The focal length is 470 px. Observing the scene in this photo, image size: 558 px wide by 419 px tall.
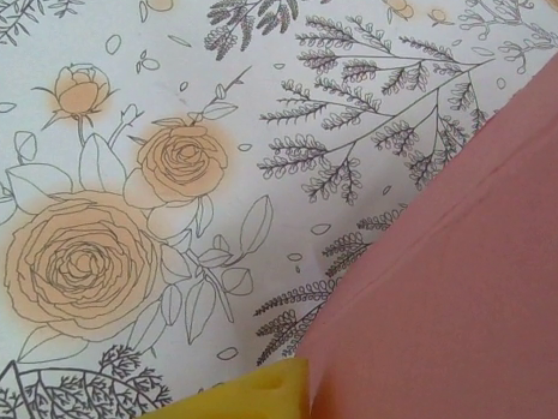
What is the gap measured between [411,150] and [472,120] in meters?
0.035

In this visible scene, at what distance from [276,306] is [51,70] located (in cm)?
10.3

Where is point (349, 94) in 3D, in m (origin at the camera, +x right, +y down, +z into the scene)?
(0.027, -0.043, 0.174)

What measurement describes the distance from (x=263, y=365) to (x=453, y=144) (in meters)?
0.109

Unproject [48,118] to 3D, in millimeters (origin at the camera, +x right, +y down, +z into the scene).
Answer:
(-69, -28, 147)

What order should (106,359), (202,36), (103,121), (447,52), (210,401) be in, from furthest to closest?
(447,52), (202,36), (103,121), (106,359), (210,401)

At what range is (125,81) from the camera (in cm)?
15.8

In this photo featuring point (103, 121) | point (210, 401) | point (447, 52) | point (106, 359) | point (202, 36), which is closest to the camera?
point (210, 401)

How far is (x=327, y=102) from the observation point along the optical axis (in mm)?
171

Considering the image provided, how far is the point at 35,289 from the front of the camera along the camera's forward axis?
128 mm

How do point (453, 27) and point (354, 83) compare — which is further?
point (453, 27)

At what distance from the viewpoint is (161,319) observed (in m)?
0.131

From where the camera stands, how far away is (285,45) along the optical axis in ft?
0.582

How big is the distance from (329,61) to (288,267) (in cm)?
8.4

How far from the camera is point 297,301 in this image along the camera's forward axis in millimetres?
140

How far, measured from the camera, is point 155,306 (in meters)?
0.132

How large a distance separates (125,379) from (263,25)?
5.15 inches

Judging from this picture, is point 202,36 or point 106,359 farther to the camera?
point 202,36

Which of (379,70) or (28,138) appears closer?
(28,138)

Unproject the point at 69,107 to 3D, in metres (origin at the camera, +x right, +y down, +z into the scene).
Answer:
(-0.065, -0.032, 0.150)

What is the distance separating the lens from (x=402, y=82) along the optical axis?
182 millimetres

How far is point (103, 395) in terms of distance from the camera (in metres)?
0.122

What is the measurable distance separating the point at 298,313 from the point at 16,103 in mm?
106
